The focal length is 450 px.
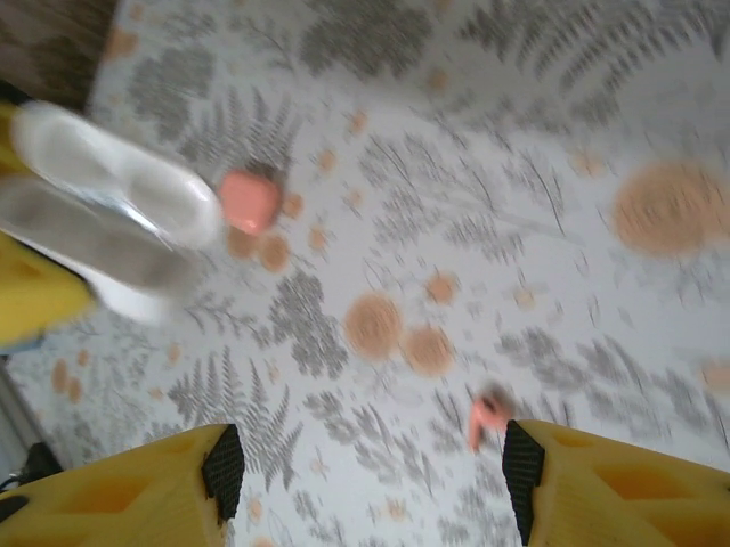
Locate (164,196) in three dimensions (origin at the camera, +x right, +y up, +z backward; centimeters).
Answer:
(-6.0, 2.2, -13.0)

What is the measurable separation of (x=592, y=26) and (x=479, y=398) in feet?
0.689

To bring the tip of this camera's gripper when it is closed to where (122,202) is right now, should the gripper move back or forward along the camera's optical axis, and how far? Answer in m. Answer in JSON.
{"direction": "forward", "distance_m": 0.038}

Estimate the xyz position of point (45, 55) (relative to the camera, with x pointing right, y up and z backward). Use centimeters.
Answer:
(-41.0, 27.7, -55.9)

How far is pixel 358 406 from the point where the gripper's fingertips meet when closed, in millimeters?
201

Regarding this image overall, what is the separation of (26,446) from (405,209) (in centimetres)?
56.8

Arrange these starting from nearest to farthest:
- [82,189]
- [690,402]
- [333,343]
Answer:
1. [82,189]
2. [690,402]
3. [333,343]

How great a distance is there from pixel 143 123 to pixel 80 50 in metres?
0.220

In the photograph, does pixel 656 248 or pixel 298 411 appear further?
pixel 298 411

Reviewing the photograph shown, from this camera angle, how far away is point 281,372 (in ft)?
1.074

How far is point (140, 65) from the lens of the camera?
494mm

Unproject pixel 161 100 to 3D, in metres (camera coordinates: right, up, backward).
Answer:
(-0.216, 0.180, -0.461)

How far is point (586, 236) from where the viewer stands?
226 millimetres

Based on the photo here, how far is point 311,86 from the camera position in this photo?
13.57 inches

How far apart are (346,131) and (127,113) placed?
323 millimetres

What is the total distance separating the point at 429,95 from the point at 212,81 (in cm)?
23.6

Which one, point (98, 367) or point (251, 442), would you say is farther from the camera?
point (98, 367)

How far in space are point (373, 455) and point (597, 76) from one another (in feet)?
0.824

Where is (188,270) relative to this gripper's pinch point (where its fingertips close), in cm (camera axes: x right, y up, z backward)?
(-5.5, 3.6, -3.9)

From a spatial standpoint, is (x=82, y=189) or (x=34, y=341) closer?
(x=82, y=189)

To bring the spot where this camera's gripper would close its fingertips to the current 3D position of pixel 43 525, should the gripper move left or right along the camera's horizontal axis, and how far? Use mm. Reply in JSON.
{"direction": "left", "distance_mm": 43}

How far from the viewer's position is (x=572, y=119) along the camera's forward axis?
23.6 cm

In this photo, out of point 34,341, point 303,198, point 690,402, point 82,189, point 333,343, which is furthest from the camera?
point 34,341

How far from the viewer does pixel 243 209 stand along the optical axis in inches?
13.44

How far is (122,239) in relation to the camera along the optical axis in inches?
5.14

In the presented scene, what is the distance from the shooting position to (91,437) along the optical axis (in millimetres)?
462

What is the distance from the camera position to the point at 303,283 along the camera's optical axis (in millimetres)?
326
